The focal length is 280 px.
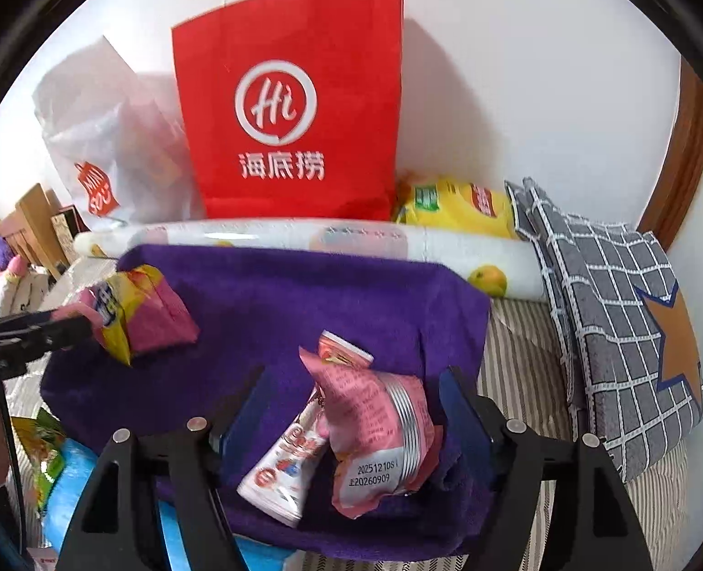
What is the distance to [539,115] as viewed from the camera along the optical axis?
0.802 ft

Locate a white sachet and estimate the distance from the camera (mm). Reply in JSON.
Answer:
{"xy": [282, 468], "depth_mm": 124}

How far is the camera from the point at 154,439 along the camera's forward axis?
0.204ft

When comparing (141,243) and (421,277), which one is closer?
(421,277)

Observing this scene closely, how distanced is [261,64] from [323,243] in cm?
17.9

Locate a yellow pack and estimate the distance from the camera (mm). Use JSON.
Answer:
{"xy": [455, 205], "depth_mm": 282}

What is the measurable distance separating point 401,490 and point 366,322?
13.1 centimetres

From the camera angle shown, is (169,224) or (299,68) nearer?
(299,68)

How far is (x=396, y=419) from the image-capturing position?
0.11 m

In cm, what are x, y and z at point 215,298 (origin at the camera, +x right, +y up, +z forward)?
(-12.4, -1.1, 23.5)

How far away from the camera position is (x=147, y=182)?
10.23 inches

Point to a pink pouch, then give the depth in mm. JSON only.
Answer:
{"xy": [378, 428], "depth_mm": 110}

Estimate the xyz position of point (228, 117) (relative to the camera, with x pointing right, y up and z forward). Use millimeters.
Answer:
(-122, 167, 222)

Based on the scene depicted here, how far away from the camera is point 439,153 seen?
0.32 metres

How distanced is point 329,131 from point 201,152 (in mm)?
150

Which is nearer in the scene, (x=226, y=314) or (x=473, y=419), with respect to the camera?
(x=473, y=419)

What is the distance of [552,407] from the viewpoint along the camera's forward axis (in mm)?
162

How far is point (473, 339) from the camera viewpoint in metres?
0.19

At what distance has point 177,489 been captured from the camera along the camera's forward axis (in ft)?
0.14

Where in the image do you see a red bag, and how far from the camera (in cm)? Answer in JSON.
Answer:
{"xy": [296, 108], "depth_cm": 21.0}

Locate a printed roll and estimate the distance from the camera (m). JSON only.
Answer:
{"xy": [351, 241], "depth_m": 0.236}

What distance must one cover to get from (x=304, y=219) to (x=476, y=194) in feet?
0.67

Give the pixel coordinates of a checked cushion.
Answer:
(615, 313)
